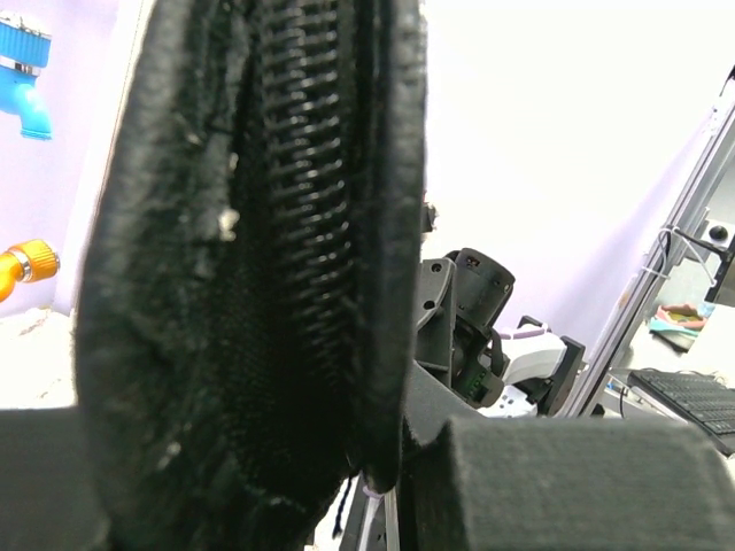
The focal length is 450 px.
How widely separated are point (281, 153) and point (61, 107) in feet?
2.980

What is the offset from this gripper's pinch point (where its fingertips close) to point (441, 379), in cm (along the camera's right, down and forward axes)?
(5.3, 4.6, 14.8)

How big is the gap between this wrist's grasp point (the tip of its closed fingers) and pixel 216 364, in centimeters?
8.6

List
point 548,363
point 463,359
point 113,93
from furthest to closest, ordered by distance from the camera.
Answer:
point 113,93 → point 548,363 → point 463,359

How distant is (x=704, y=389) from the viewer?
2.295ft

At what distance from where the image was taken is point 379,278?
0.068m

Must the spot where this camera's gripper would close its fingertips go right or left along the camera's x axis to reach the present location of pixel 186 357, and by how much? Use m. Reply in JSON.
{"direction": "left", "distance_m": 0.018}

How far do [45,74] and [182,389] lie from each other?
886 millimetres

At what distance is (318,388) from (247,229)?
2.8cm

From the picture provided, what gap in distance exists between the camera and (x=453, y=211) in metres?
0.785

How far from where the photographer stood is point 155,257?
0.054m

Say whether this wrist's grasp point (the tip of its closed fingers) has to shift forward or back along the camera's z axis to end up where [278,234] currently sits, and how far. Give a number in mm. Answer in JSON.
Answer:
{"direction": "back", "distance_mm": 80}

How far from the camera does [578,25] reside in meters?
0.691

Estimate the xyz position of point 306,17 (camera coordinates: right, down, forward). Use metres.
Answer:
(-0.009, -0.038, 0.064)

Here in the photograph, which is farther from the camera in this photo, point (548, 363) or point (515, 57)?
point (515, 57)

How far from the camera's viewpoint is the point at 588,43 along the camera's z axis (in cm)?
69.6

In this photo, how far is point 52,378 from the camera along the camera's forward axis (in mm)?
727

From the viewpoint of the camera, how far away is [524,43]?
0.706 m

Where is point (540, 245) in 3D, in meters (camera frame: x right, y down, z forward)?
(0.296, -0.063, 0.782)

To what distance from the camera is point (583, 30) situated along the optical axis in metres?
0.692

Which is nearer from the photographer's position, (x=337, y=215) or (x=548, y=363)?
(x=337, y=215)

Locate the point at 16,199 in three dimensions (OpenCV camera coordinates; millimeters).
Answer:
(-600, -139, 753)

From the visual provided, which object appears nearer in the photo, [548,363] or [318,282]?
[318,282]

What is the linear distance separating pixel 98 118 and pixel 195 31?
3.118ft

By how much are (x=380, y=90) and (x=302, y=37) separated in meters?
0.013

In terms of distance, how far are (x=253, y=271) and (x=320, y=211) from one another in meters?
0.014

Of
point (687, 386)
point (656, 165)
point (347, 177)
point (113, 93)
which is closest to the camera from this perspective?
point (347, 177)
